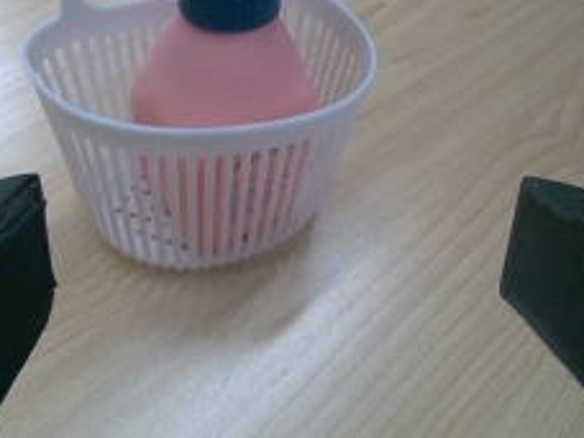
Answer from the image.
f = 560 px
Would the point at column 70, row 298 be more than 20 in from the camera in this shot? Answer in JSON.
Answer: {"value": false}
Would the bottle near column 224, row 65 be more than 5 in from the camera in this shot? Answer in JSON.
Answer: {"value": true}
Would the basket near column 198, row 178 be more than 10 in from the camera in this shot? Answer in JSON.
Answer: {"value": false}
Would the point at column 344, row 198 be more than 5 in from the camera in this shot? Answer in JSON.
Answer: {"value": true}
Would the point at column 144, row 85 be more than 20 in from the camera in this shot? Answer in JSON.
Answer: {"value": false}
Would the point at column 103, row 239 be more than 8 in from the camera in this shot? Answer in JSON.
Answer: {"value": true}
